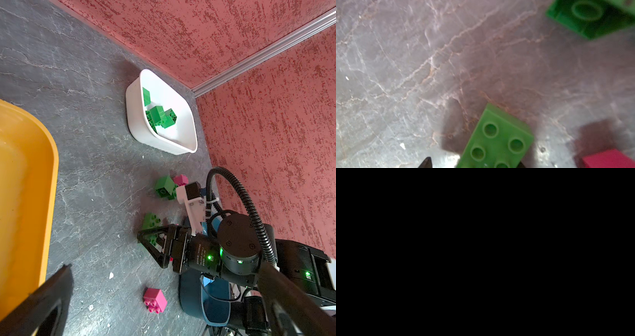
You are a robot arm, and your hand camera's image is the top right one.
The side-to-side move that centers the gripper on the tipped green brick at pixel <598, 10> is 6.1 centimetres right.
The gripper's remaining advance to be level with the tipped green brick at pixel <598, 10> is 0.7 centimetres.
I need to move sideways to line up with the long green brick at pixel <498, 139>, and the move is 1.8 centimetres right.
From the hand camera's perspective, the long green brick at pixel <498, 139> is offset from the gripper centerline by 3.0 centimetres up.
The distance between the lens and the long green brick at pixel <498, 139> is 7.6 centimetres.
